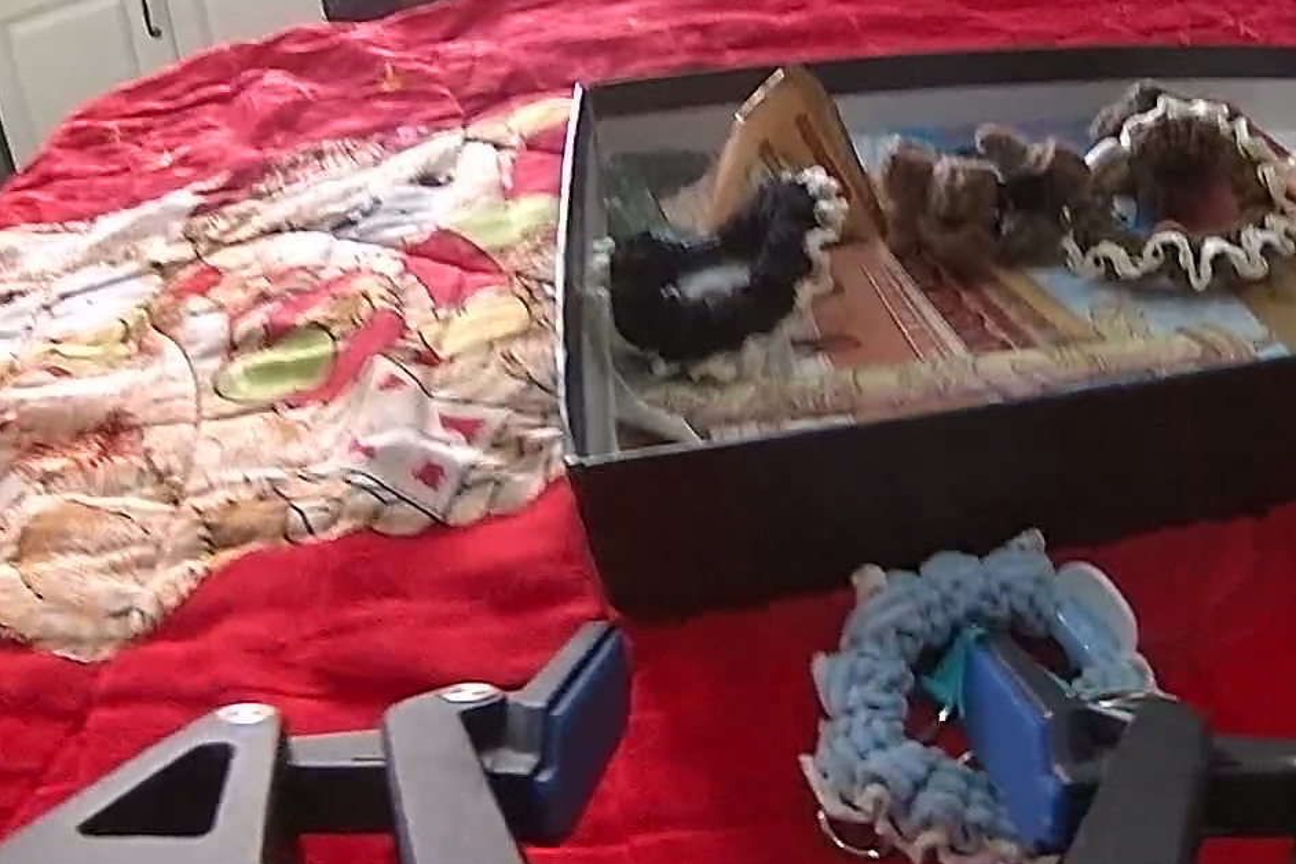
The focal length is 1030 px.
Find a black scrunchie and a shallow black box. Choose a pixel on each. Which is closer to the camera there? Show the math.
Black scrunchie: pixel (762, 244), depth: about 27.5 cm
Shallow black box: pixel (725, 523), depth: about 18.9 cm
Comparison: 18.9 < 27.5
Answer: shallow black box
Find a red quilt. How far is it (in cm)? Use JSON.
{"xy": [702, 802], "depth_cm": 16.6}
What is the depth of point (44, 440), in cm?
25.1
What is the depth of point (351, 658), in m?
0.190
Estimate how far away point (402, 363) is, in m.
0.274
